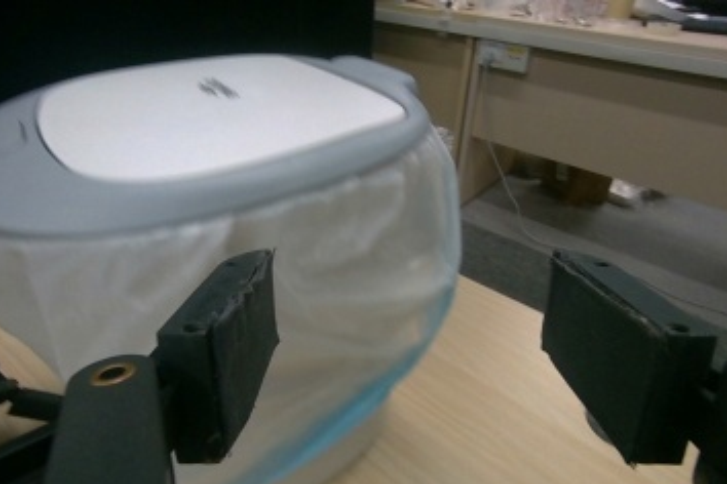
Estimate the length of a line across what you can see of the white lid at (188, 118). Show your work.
Real size ≈ 15.2 cm
Edges: (44, 138), (378, 93)
Size in pixels = sqrt((378 - 44)^2 + (138 - 93)^2) = 337 px
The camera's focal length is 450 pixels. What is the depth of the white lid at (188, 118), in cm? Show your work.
Depth = focal length * real size / size in pixels = 450 * 15.2 / 337 = 20.3 cm
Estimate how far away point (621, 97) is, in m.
1.312
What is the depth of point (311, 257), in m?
0.183
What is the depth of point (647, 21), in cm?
138.5
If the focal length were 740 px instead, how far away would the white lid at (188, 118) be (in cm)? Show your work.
Depth = focal length * real size / size in pixels = 740 * 15.2 / 337 = 33.4 cm
